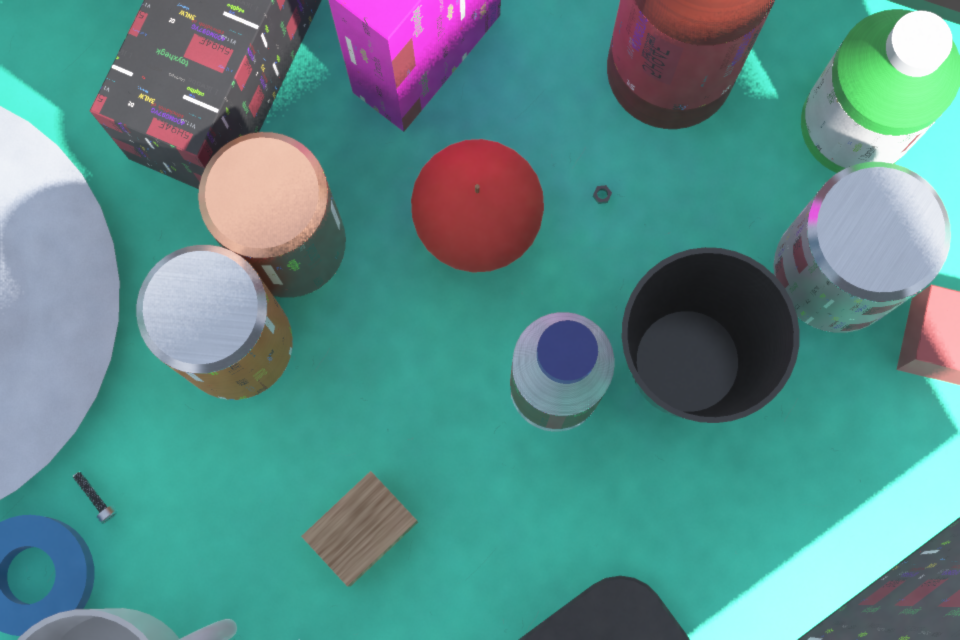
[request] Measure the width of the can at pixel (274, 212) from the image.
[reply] approximately 6.1 centimeters
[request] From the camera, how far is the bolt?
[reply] approximately 92.8 centimeters
